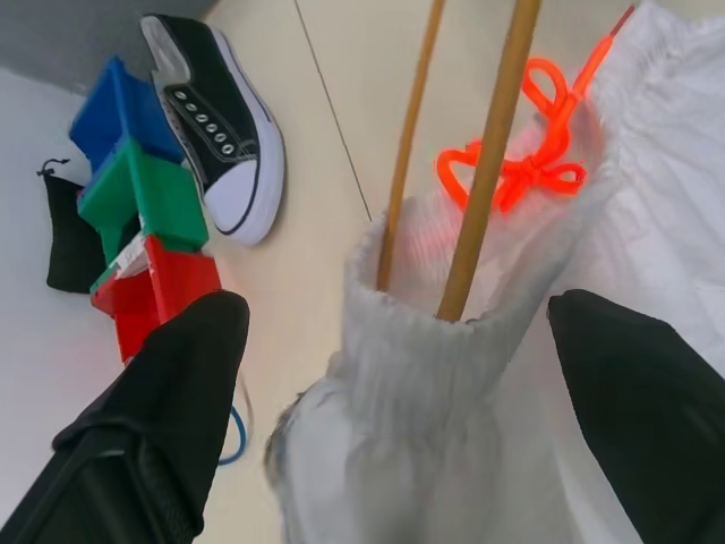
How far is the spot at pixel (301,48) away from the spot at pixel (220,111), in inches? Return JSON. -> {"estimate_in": 3.9}
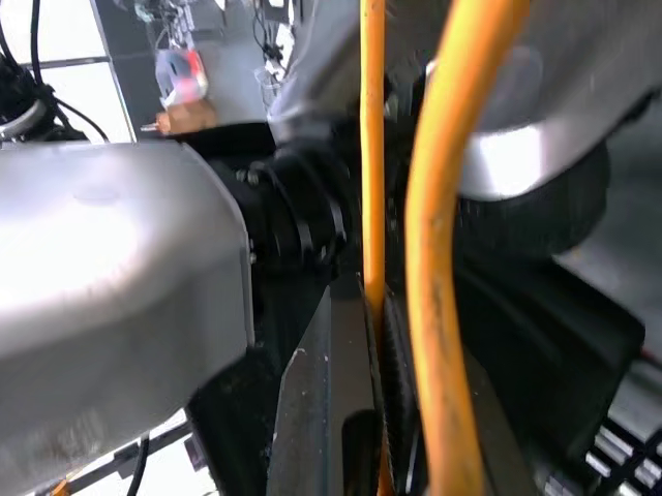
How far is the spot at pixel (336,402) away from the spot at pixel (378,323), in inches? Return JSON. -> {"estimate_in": 0.9}
